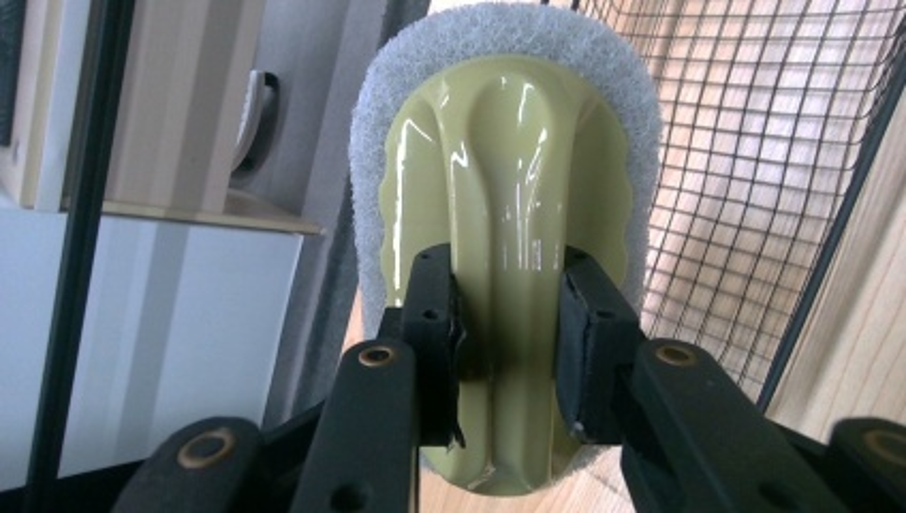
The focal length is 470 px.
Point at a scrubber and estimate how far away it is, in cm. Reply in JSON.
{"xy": [507, 120], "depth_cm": 8.8}
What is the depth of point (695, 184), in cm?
28.0
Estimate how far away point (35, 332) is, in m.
1.063
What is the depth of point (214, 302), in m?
1.291
